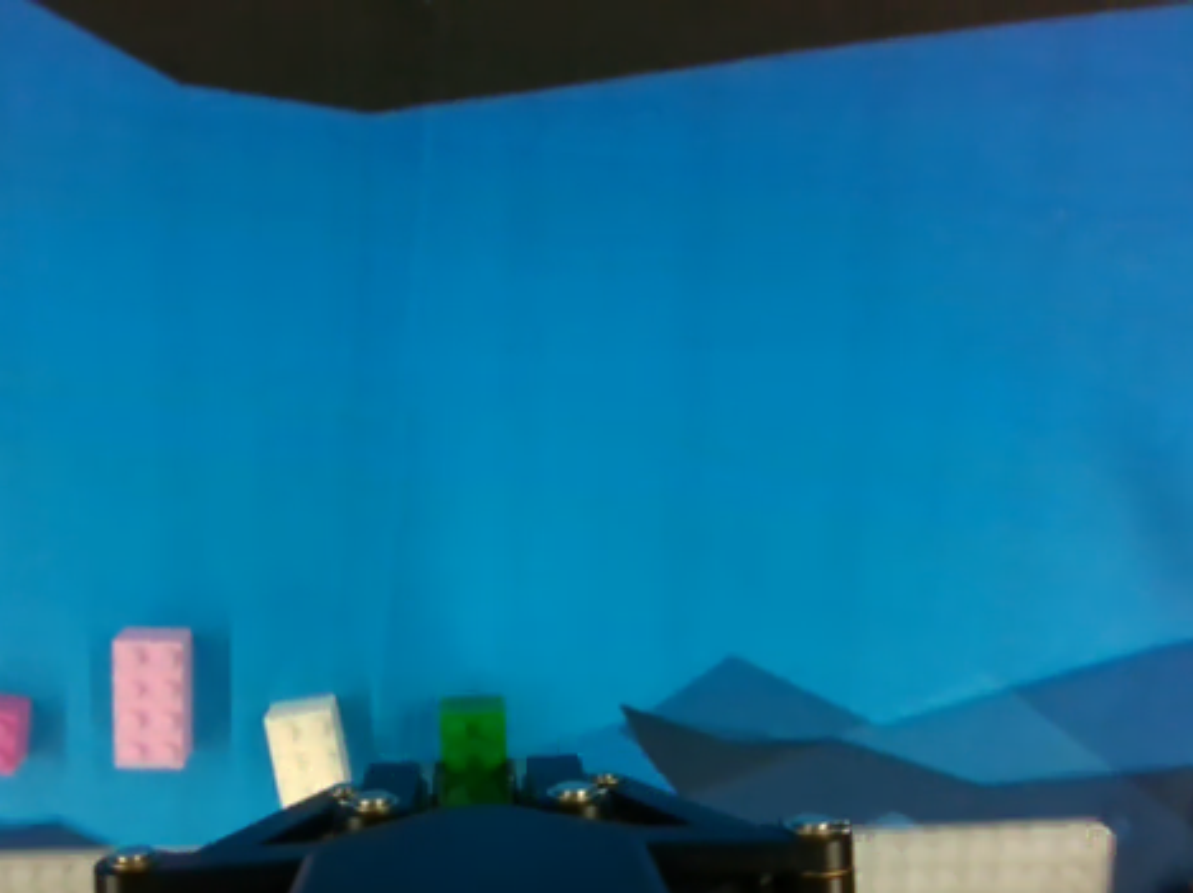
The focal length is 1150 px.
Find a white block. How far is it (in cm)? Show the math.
Location: (303, 721)
Endpoints: (271, 757), (345, 741)
Apparent size = √((345 − 271)² + (757 − 741)²) = 76 px
Actual size ≈ 1.8 cm
Depth = focal length × actual size / apparent size = 1150 × 1.8 / 76 = 27.2 cm
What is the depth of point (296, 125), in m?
0.26
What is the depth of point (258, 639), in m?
0.28
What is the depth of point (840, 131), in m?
0.26
